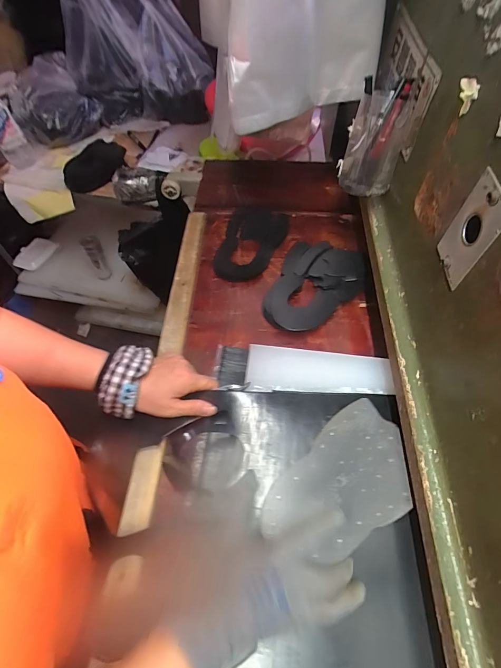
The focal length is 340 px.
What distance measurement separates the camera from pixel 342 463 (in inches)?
14.67

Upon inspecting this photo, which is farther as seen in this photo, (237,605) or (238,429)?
(238,429)

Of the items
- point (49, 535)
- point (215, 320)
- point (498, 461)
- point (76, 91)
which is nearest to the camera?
point (49, 535)

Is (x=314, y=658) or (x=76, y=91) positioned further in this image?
(x=76, y=91)

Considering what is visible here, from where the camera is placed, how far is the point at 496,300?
10.61 inches

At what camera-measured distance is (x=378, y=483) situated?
36.2 cm

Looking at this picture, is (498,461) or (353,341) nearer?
(498,461)

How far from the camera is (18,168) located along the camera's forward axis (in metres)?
1.093

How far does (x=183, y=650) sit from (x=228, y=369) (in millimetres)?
303

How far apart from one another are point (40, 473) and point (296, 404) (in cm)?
28.5

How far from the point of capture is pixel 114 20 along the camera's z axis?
0.975m

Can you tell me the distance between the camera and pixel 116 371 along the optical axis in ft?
1.300

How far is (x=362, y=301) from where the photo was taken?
0.564 metres

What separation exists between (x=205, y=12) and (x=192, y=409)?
1.727 ft

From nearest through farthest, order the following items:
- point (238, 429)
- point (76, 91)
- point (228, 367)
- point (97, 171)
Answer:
1. point (238, 429)
2. point (228, 367)
3. point (97, 171)
4. point (76, 91)

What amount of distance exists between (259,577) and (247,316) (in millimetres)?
357

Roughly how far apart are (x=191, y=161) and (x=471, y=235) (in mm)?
958

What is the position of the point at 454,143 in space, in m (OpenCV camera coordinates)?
(0.209, -0.195, 0.349)

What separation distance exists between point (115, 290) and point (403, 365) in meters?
1.243

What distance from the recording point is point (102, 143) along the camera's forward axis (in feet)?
3.372

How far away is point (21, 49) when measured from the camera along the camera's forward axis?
1.872 meters

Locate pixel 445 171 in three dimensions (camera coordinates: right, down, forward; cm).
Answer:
(20.9, -17.4, 36.6)

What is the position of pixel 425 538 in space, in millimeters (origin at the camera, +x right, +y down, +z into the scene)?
(162, 190, 316)
